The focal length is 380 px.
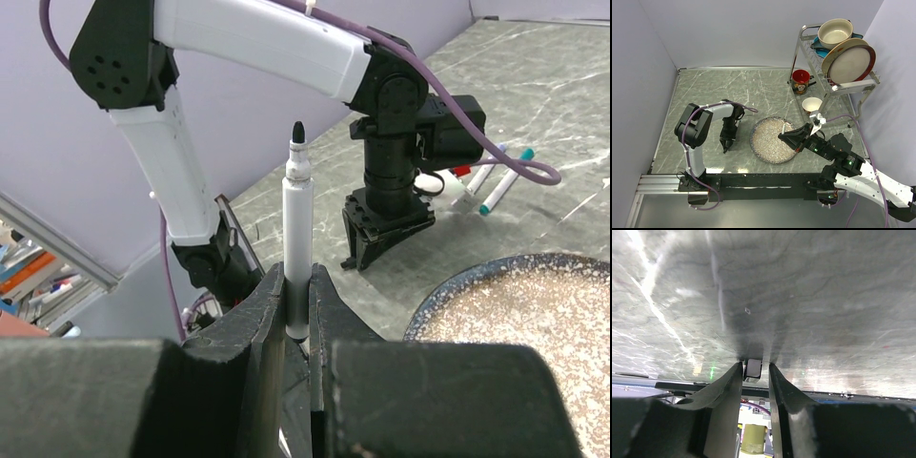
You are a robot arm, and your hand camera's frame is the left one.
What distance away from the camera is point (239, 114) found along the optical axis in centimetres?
76.1

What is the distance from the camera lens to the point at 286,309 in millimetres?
100

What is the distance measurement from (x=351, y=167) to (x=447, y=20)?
0.47 m

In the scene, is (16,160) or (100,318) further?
(100,318)

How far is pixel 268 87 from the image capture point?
758 millimetres

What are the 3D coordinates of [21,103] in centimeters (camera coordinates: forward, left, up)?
(59.8, 46.9, 19.9)

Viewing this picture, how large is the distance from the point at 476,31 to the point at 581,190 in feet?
1.76

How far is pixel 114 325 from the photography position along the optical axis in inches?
27.66

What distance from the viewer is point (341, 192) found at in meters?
0.66

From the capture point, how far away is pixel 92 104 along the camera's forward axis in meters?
0.64

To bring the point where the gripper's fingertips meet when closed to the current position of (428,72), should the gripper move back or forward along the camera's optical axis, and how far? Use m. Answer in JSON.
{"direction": "forward", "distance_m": 0.178}

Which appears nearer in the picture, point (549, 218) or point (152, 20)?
point (152, 20)

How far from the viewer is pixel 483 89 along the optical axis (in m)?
0.67

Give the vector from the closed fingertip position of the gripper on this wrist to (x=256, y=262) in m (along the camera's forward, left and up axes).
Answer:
(0.489, 0.088, -0.043)

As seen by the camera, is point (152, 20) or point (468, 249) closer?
point (152, 20)

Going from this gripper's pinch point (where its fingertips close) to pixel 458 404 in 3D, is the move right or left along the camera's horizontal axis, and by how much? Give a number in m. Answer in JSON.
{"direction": "right", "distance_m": 0.017}

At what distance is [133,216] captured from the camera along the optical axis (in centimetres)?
76.8

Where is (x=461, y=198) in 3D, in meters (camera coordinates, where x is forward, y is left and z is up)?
(0.483, -0.194, 0.037)

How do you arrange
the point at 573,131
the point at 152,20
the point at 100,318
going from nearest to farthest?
the point at 152,20
the point at 573,131
the point at 100,318

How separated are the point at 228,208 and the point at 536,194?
568 millimetres

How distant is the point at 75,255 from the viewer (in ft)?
2.40

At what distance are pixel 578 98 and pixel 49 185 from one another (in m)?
0.89

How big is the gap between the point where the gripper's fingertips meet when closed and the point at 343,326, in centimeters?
6.6

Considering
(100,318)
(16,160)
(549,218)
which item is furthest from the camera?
(100,318)

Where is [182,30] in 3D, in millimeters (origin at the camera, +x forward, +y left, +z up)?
(307, 107, 162)

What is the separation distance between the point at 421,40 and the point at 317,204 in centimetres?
49.4

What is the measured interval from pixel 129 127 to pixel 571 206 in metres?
0.50
